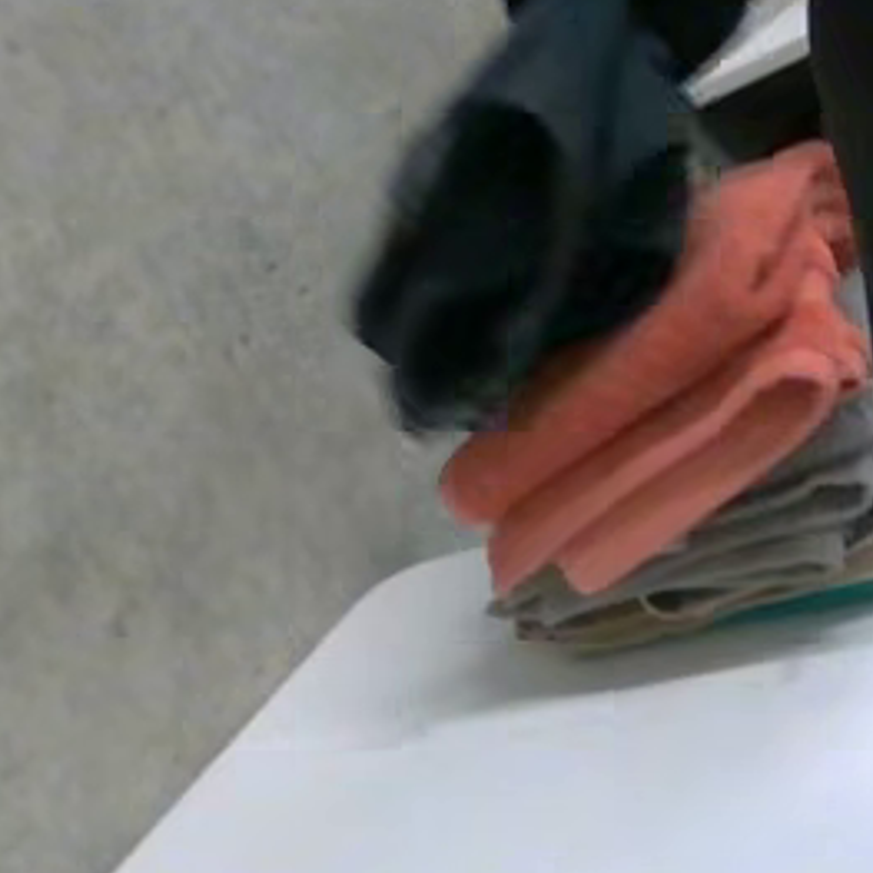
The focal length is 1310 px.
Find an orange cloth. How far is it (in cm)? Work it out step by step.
Position in the image: (638, 436)
Edges: (625, 333), (766, 474)
Size in pixels = sqrt((766 - 625)^2 + (474 - 333)^2) = 199 px
True size ≈ 8.0 cm
Distance = focal length * true size / size in pixels = 1310 * 8.0 / 199 = 52.7 cm
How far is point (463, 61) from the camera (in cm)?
130.7
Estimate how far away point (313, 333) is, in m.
1.017
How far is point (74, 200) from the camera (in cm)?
87.4
